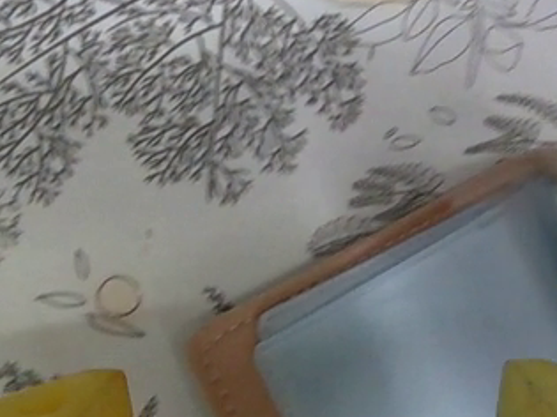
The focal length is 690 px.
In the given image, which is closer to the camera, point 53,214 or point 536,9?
point 53,214

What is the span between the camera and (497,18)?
14.2 cm

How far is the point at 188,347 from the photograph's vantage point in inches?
5.01

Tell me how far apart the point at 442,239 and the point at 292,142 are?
36 mm

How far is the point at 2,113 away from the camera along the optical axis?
12.1cm

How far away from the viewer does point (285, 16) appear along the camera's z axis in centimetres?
13.2

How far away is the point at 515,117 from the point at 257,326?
0.225 feet

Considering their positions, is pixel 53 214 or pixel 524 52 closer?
pixel 53 214

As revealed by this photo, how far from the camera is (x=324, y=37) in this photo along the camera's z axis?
0.134 metres

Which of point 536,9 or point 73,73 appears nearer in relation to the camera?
point 73,73

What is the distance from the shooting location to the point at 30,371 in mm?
122

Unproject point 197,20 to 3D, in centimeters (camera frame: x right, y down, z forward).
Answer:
(-1.5, -3.6, 12.9)

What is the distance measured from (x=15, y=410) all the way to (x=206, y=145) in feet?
0.198

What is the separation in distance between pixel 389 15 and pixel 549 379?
8.0 centimetres

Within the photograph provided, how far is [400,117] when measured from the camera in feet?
0.449

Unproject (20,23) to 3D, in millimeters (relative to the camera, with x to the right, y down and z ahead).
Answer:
(-46, -33, 122)

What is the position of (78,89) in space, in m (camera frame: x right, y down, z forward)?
(-0.036, -0.022, 0.124)

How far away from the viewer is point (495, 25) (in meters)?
0.142

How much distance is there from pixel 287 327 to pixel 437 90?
0.184 ft

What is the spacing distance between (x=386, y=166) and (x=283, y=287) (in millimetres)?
31

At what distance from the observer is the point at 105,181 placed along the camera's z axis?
4.90 inches
